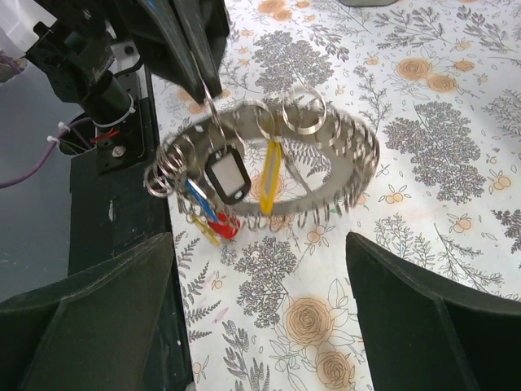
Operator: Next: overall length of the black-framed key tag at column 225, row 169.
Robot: Somewhere around 31 mm.
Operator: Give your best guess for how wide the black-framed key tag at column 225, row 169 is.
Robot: Around 20 mm, I'd say.
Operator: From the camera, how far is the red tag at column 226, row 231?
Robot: The camera is 311 mm from the red tag at column 226, row 231.
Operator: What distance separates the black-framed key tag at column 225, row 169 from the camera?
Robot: The camera is 172 mm from the black-framed key tag at column 225, row 169.
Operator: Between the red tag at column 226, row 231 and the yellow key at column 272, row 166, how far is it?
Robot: Around 150 mm.
